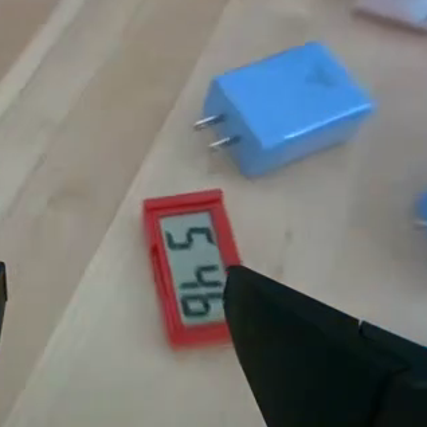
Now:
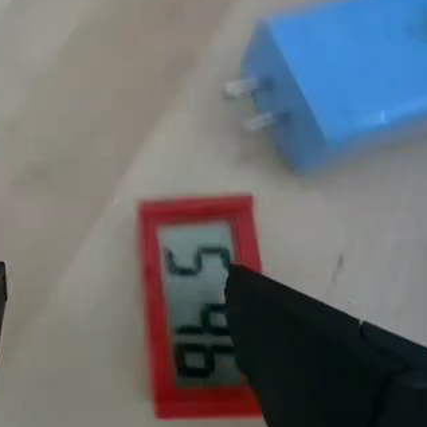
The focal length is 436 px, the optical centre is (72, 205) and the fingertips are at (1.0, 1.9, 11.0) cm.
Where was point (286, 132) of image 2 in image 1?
[239, 149]
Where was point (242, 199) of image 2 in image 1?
[215, 194]
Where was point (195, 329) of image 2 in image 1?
[193, 284]
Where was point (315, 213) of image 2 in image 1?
[267, 203]
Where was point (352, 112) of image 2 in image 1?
[282, 131]
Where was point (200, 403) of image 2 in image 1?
[202, 334]
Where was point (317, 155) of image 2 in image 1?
[263, 163]
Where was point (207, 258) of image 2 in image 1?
[195, 235]
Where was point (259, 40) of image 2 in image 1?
[213, 90]
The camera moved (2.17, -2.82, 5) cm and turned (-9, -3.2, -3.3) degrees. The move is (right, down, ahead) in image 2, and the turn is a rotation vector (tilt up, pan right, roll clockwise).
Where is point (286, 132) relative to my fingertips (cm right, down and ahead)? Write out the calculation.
Match in image 1: (239, 149)
Lens distortion: small
Corrected for the turn = (239, 149) rotated by (9, 3.2, 3.3) degrees = (279, 86)
Shift in y = 86 - 132 = -46 px
Pixels from centre = 86 - 205 = -119 px
Depth = (focal length · move down - pixels from centre · move ahead) / shift = (436 · (-2.82) - (-119) · 5) / (-46) = (-1229.52 - (-595)) / (-46) = -634.52 / (-46) = 13.8 cm
Right of the camera = (x - centre x) · depth / focal length = (286 - 72) · 13.8 / 436 = 6.8 cm
Down from the camera = (y - centre y) · depth / focal length = (132 - 205) · 13.8 / 436 = -2.3 cm
From the fingertips = (right, down, depth) - fingertips = (6.8, -2.3, 13.8) - (1.0, 1.9, 11.0) = (5.8, -4.2, 2.8) cm
Is that point where the fingertips would close? no
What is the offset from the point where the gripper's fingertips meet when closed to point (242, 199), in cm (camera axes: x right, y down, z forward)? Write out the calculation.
Match in image 1: (215, 194)
Lens distortion: small
Corrected for the turn = (215, 194) rotated by (9, 3.2, 3.3) degrees = (247, 133)
Shift in y = 133 - 199 = -66 px
Pixels from centre = 133 - 205 = -72 px
Depth = (focal length · move down - pixels from centre · move ahead) / shift = (436 · (-2.82) - (-72) · 5) / (-66) = (-1229.52 - (-360)) / (-66) = -869.52 / (-66) = 13.2 cm
Right of the camera = (x - centre x) · depth / focal length = (242 - 72) · 13.2 / 436 = 5.1 cm
Down from the camera = (y - centre y) · depth / focal length = (199 - 205) · 13.2 / 436 = -0.2 cm
From the fingertips = (right, down, depth) - fingertips = (5.1, -0.2, 13.2) - (1.0, 1.9, 11.0) = (4.1, -2.1, 2.2) cm
Is that point where the fingertips would close? no
